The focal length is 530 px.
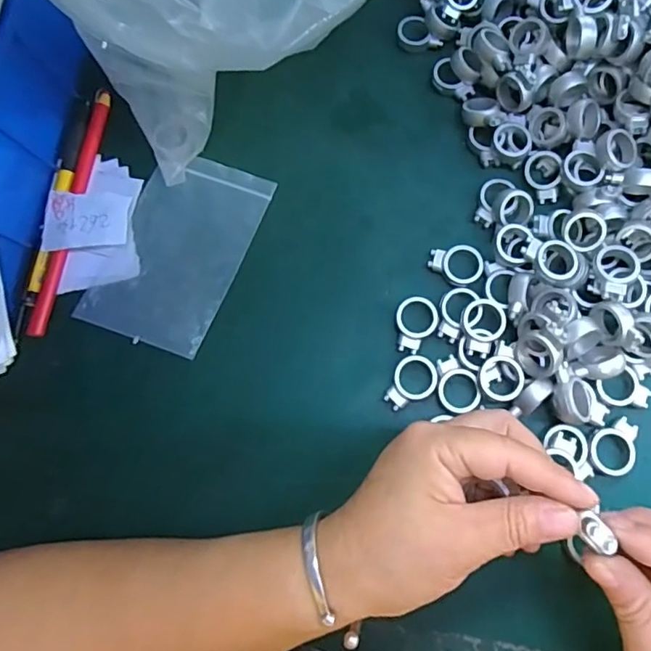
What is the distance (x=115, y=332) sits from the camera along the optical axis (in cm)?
34.7

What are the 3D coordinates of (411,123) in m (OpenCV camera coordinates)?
(0.062, -0.144, 0.358)

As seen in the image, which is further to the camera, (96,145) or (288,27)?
(96,145)

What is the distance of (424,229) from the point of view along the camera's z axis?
342mm

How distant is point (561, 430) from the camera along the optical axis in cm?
29.6

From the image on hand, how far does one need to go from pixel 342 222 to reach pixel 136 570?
0.704 ft

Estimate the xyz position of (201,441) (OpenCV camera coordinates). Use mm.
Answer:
(-70, 66, 342)

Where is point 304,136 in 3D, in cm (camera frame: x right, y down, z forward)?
(-1.3, -13.1, 35.9)

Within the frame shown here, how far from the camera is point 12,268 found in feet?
1.128

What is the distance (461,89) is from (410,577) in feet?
0.972

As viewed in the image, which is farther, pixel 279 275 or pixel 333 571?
pixel 279 275

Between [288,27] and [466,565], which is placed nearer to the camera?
[466,565]

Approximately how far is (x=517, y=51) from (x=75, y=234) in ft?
1.009

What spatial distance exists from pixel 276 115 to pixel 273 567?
27.0 cm

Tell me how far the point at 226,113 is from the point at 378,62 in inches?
4.48

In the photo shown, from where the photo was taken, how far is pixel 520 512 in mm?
231

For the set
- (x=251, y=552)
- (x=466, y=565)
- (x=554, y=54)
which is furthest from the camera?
(x=554, y=54)

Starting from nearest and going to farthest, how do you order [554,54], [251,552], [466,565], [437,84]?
[466,565], [251,552], [554,54], [437,84]

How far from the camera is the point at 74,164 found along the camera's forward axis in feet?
1.202

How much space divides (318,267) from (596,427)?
0.636 ft

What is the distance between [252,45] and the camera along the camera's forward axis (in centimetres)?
24.7

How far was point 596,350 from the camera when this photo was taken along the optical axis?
0.300m

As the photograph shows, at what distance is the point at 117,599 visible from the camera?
262 millimetres
